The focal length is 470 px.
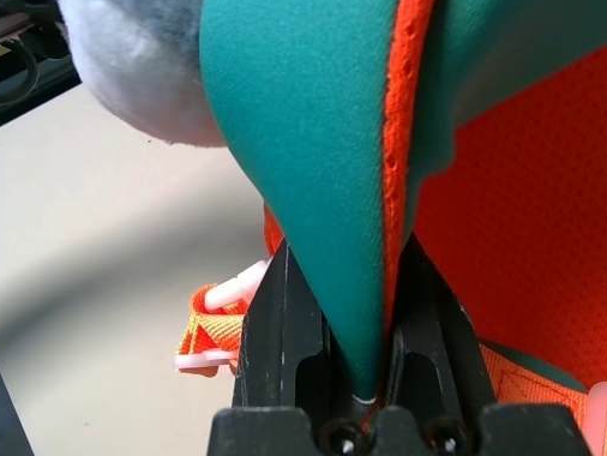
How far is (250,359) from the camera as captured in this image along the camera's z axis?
3.15 inches

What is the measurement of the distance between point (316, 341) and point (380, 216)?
0.024 meters

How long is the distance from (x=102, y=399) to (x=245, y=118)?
28.3cm

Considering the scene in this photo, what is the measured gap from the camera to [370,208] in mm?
73

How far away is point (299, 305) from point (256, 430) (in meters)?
0.027

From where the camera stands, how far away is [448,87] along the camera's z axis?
0.069 meters

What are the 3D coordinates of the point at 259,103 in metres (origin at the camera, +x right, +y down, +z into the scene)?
(-0.007, -0.020, 0.075)

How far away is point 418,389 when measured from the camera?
0.264 ft

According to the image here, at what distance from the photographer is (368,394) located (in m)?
0.090

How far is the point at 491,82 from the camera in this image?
0.079 m

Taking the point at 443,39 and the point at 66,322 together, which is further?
the point at 66,322

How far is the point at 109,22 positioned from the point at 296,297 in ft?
0.207

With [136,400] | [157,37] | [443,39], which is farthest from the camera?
[136,400]

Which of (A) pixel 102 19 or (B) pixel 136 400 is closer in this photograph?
(A) pixel 102 19

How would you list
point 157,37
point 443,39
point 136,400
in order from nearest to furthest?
point 443,39, point 157,37, point 136,400

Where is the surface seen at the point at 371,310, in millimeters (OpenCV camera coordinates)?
(12, 14, 81)

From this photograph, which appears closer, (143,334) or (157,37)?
(157,37)

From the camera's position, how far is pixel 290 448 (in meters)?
0.062

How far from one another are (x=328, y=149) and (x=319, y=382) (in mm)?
39

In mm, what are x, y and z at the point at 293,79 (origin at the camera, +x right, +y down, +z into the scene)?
(-2, -22, 71)

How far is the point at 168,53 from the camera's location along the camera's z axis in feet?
0.294

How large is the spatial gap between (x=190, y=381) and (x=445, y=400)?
0.826 ft

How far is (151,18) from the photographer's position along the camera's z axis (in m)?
0.086
